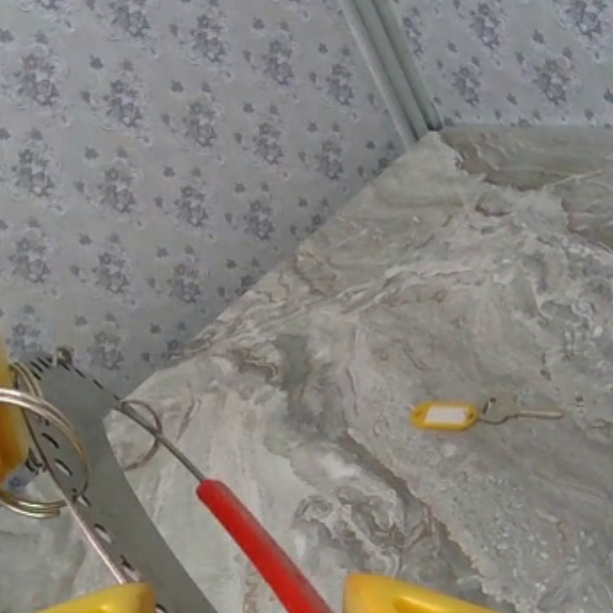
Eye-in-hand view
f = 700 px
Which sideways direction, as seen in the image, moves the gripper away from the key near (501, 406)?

left

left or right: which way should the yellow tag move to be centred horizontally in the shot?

left

